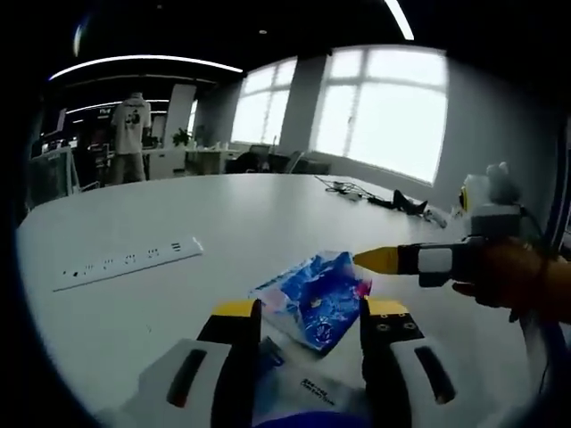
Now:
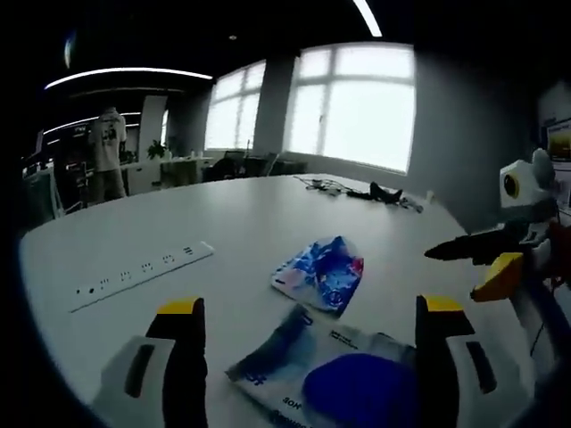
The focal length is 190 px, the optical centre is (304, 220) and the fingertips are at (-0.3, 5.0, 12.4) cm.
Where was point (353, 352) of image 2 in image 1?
[321, 410]
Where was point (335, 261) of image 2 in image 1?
[337, 282]
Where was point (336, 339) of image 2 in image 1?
[309, 389]
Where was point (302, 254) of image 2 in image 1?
[300, 268]
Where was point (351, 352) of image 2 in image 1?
[319, 409]
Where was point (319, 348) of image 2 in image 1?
[283, 397]
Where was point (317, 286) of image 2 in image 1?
[299, 318]
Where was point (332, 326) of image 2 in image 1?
[307, 373]
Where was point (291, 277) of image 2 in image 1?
[274, 299]
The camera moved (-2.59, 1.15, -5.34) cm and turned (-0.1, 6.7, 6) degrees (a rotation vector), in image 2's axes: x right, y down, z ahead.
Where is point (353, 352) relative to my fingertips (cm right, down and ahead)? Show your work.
In image 1: (321, 410)
Lens distortion: too large to triangulate
Depth ≈ 14.0 cm
Right of the camera ≈ 4.6 cm
Down from the camera ≈ 12.3 cm
From the fingertips = (right, down, depth) − fingertips = (4.6, 12.3, 14.0) − (-0.3, 5.0, 12.4) = (4.9, 7.3, 1.6) cm
Is that point where the fingertips would close? no
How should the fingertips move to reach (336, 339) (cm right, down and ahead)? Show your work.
In image 1: (309, 389)
Lens distortion: too large to triangulate
Depth ≈ 15.3 cm
Right of the camera ≈ 3.1 cm
Down from the camera ≈ 11.4 cm
From the fingertips = (right, down, depth) − fingertips = (3.1, 11.4, 15.3) − (-0.3, 5.0, 12.4) = (3.4, 6.4, 2.9) cm
Is that point where the fingertips would close? no
